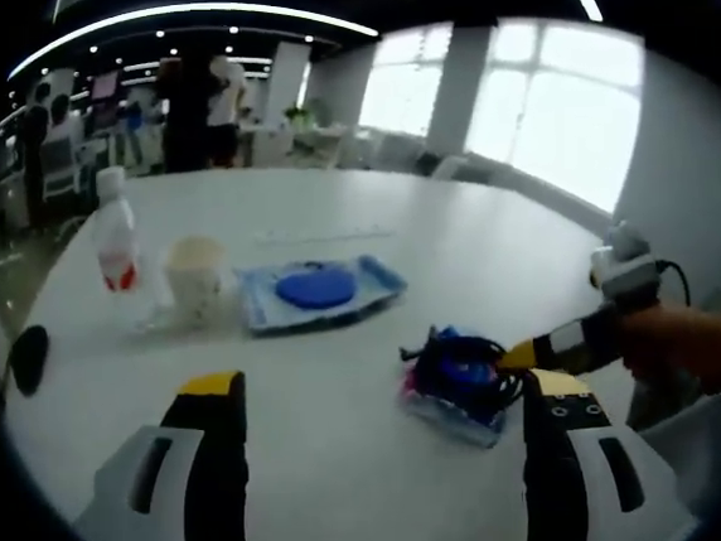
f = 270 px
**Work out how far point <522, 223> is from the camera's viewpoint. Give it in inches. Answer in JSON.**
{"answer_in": 35.6}

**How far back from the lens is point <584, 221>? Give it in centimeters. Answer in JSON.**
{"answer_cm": 159.7}

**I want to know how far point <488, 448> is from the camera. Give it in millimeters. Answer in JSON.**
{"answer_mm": 184}

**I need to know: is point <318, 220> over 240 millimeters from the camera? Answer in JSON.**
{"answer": true}

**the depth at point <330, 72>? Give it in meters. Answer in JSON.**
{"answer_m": 4.525}

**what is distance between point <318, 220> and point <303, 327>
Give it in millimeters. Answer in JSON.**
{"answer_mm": 319}

